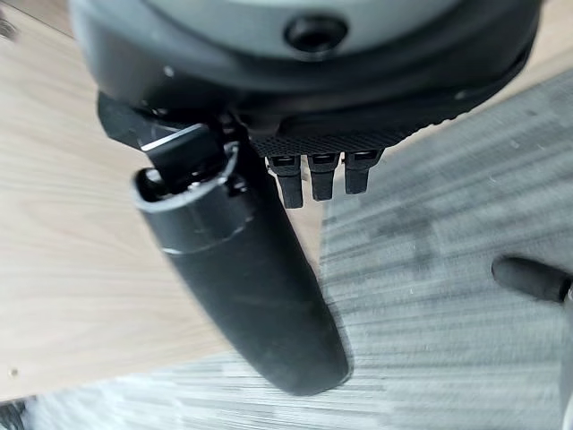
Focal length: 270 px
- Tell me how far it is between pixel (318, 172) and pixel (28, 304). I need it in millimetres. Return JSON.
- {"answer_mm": 365}
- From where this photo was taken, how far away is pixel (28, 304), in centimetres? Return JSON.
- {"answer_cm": 30.0}
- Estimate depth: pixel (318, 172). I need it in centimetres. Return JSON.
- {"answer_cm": 13.9}
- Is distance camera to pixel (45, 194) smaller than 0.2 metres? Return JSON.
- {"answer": false}
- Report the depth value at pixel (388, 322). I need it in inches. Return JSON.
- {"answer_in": 25.0}
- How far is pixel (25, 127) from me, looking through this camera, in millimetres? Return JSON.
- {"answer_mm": 300}
